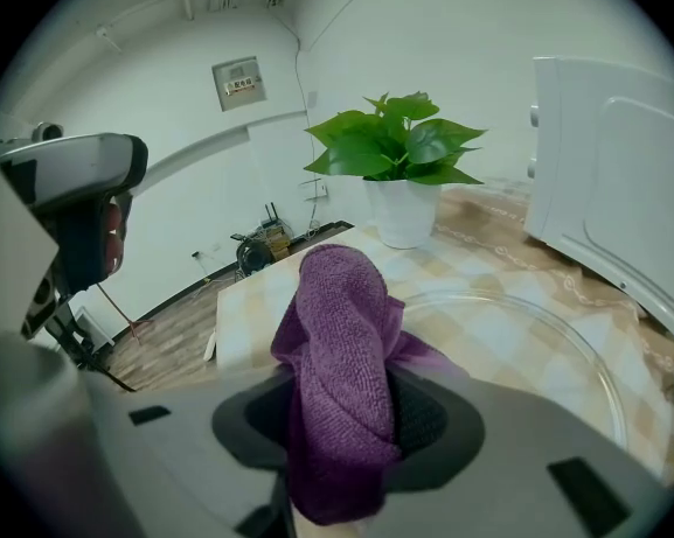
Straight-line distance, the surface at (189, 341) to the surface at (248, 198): 154 cm.
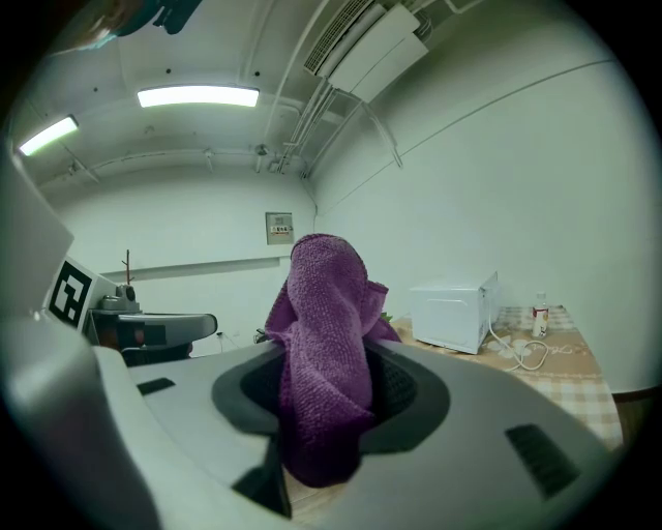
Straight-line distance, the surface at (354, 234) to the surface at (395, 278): 80 cm.
